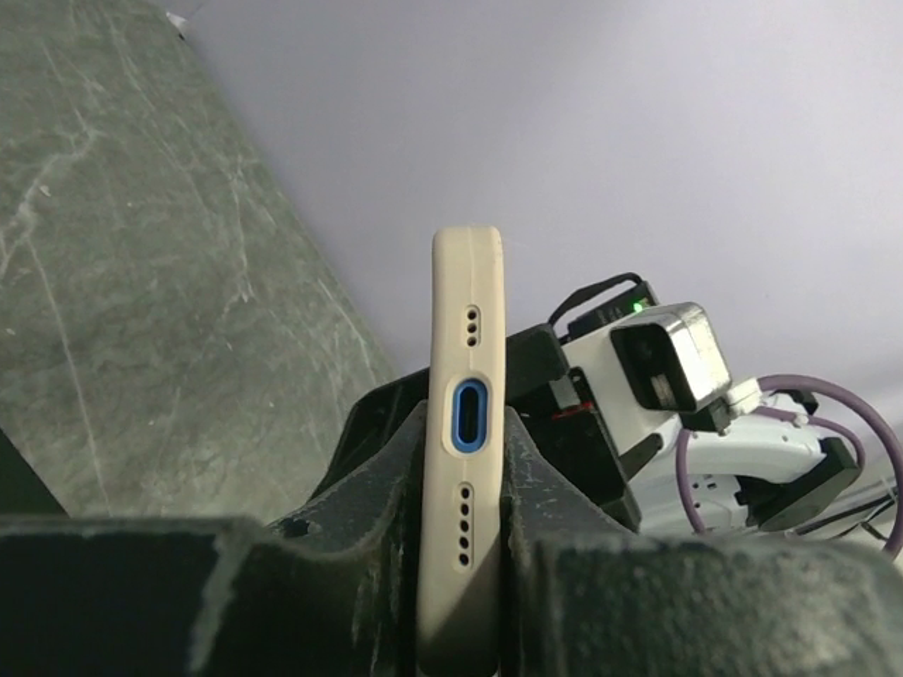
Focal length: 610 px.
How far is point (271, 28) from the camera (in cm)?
80.5
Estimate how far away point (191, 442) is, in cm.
47.9
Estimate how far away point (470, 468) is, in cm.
9.1
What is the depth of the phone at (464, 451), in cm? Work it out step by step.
Real size ≈ 1.2 cm
Opposite edges: (425, 450), (503, 452)
Size in the image = √((503 − 425)² + (452 − 450)²) = 78 px
Distance from the camera = focal length × real size ÷ size in the image = 610 × 1.2 ÷ 78 = 9.4 cm
